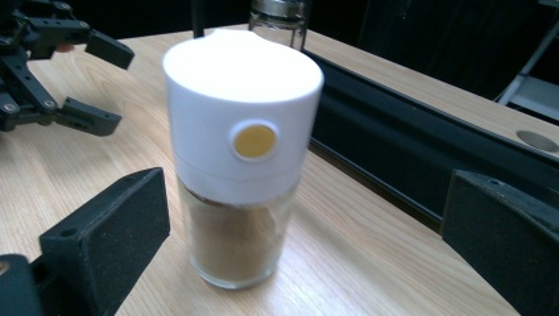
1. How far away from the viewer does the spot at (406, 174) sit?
Looks like 9.0 inches.
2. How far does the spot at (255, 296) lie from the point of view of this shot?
Approximately 5.8 inches.
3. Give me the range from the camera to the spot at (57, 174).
8.1 inches from the camera.
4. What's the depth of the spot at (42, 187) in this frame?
It's 7.7 inches away.
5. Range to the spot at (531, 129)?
14.1 inches from the camera.
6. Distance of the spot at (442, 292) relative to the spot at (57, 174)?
I get 10.4 inches.
